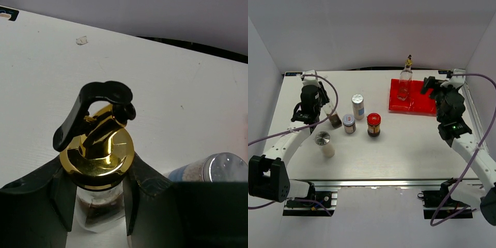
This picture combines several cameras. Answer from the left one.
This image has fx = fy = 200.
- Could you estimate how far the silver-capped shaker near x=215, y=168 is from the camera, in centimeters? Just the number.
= 23.8
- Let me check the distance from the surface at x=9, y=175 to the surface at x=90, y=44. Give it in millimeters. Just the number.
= 318
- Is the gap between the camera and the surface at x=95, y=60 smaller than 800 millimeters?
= yes
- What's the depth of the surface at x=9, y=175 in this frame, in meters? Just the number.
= 0.313
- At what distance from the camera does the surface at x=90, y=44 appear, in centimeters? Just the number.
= 45.3
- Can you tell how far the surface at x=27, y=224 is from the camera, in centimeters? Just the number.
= 5.6
